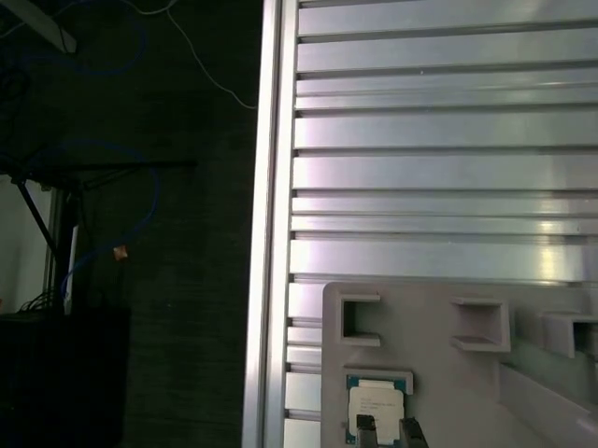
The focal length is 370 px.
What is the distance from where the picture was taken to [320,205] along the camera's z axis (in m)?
0.34

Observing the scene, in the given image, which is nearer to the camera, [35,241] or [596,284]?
[596,284]

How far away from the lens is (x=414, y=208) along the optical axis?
331 millimetres

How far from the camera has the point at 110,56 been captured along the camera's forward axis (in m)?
1.25

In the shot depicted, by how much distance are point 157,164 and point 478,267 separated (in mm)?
1068

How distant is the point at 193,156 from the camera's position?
3.862 ft

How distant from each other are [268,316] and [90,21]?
142.3 cm

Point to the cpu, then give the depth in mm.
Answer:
(376, 404), 307 mm

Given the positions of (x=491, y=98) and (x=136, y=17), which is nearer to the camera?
(x=491, y=98)

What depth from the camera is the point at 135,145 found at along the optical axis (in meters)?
1.20

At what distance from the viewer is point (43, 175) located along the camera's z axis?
113.5 cm

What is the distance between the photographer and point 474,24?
1.110ft

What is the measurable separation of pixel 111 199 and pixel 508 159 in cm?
115.3

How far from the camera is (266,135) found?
345 mm

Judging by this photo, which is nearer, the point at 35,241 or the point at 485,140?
the point at 485,140

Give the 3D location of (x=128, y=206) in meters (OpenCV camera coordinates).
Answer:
(-0.539, -0.070, 1.167)

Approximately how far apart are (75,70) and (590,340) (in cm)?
152.4

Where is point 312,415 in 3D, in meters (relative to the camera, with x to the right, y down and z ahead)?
(0.012, 0.162, 0.317)
